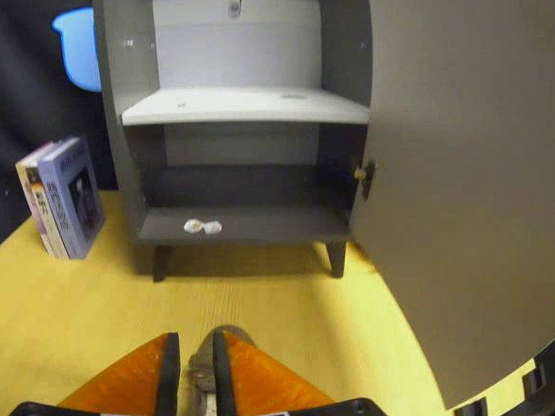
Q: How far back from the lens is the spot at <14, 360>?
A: 0.289 metres
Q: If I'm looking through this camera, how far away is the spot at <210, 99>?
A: 0.442 metres
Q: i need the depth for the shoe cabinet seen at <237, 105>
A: 0.393 metres
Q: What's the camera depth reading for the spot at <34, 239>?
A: 0.542 metres
